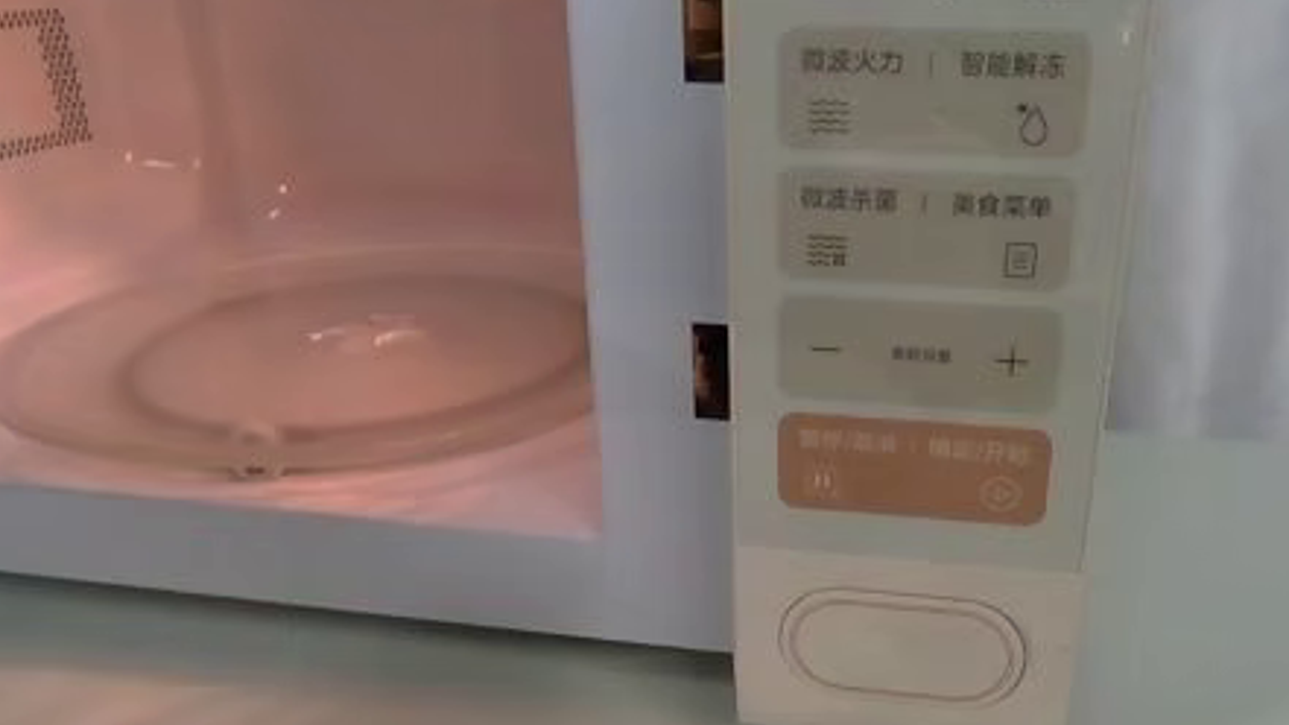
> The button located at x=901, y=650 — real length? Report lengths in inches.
2.2
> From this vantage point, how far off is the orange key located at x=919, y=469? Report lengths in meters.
0.249
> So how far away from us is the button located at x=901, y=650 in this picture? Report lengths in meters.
0.270
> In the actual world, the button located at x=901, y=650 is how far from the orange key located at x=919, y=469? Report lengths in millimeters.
48
